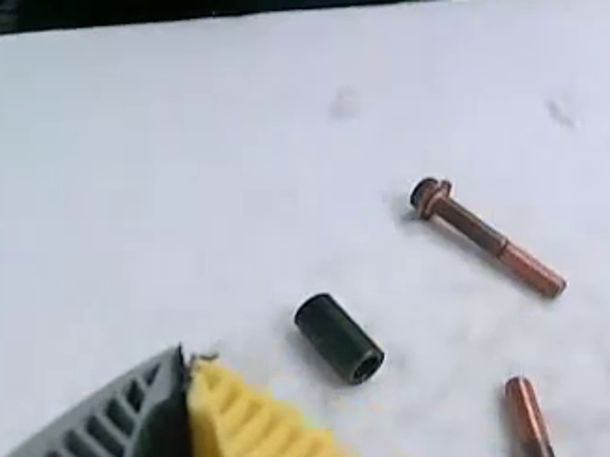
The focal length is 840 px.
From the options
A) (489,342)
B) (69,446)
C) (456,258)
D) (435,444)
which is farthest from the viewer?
(456,258)

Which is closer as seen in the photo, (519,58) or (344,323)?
(344,323)

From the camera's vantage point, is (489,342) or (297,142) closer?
(489,342)

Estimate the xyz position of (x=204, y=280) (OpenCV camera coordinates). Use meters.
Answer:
(-0.041, 0.022, 0.344)

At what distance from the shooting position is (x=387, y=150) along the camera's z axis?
40.4 centimetres

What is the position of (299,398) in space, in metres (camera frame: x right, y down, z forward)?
(-0.002, 0.061, 0.304)

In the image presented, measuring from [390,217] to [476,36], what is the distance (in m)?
0.16

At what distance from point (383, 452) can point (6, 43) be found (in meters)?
0.33

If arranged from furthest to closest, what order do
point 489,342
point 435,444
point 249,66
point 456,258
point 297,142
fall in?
point 249,66
point 297,142
point 456,258
point 489,342
point 435,444

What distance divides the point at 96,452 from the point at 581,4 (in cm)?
46.6

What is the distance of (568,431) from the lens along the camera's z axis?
0.978 ft

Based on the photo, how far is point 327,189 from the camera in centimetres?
38.4

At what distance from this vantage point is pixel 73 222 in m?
0.37

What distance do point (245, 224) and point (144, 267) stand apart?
49mm

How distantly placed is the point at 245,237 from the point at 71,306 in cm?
7.9

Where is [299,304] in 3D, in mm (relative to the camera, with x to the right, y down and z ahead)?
(-2, 30, 335)

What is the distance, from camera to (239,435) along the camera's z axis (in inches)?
4.32

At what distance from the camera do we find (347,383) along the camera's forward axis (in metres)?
0.31

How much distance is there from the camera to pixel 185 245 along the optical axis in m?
0.36

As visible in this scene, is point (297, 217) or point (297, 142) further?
point (297, 142)

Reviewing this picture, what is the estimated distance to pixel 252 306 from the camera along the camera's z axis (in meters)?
0.33

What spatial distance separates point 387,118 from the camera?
1.384ft

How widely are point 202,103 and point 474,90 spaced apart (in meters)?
0.14
